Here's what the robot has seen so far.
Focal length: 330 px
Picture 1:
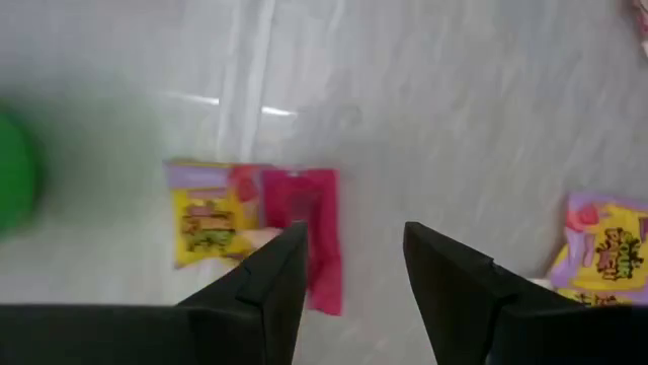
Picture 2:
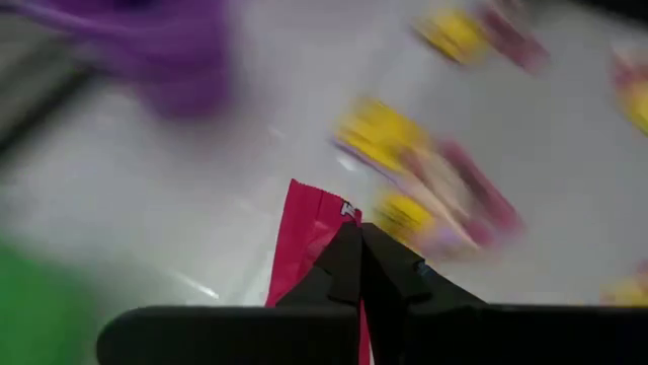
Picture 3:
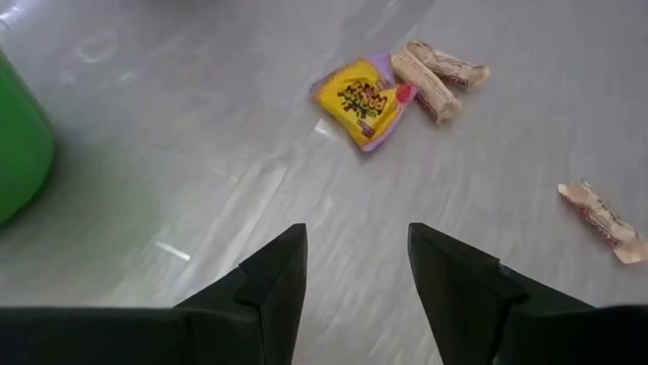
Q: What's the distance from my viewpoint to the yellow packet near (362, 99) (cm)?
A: 27 centimetres
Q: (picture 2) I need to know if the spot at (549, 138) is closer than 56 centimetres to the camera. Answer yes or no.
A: Yes
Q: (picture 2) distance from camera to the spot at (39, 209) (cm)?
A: 28 centimetres
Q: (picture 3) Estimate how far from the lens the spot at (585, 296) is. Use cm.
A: 25 centimetres
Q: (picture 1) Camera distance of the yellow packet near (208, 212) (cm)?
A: 22 centimetres
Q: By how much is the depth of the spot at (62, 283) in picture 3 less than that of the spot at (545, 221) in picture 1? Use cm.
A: 5 centimetres
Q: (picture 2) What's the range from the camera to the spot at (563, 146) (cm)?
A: 37 centimetres
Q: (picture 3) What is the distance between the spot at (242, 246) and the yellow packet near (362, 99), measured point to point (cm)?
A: 15 centimetres
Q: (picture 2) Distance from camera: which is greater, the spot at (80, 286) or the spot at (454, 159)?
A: The spot at (454, 159)
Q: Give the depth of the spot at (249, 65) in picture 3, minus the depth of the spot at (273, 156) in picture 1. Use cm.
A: 5 centimetres
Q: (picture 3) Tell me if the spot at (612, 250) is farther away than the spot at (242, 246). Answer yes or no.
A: Yes
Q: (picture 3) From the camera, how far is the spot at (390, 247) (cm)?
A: 24 centimetres
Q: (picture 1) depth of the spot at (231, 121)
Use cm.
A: 23 centimetres
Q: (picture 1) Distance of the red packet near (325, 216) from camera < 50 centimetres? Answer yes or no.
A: Yes
